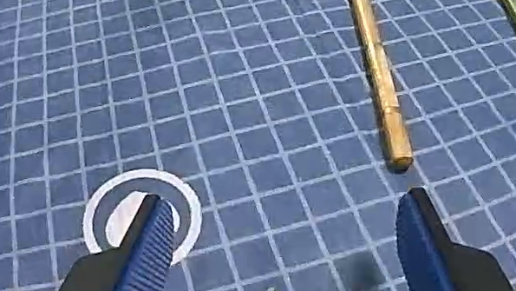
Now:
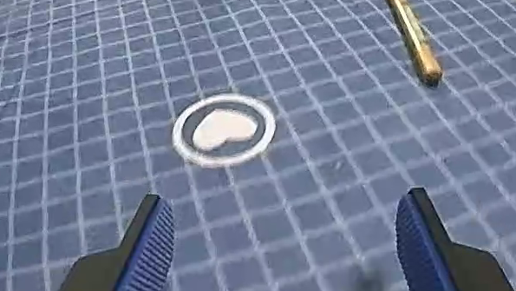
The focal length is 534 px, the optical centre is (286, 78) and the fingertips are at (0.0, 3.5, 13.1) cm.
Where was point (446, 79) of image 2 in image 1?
[418, 163]
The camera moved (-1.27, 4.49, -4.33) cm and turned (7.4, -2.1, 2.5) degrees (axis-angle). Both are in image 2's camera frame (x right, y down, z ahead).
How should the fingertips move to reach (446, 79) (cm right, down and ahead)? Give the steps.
Same point in image 1: (418, 163)
Lens distortion: small
Corrected for the turn = (418, 163) rotated by (-7.4, 2.1, -2.5) degrees = (448, 230)
Shift in y = 230 - 79 = 151 px
Pixels from centre = 230 - 78 = 152 px
Depth = (focal length · move down - pixels from centre · move ahead) / shift = (534 · 4.49 - 152 · (-4.33)) / 151 = (2397.66 - (-658.16)) / 151 = 3055.82 / 151 = 20.2 cm
Right of the camera ≈ 6.3 cm
Down from the camera ≈ 0.0 cm
Offset = (right, down, depth) - fingertips = (6.3, 0.0, 20.2) - (0.0, 3.5, 13.1) = (6.3, -3.5, 7.1) cm
Between the fingers? no
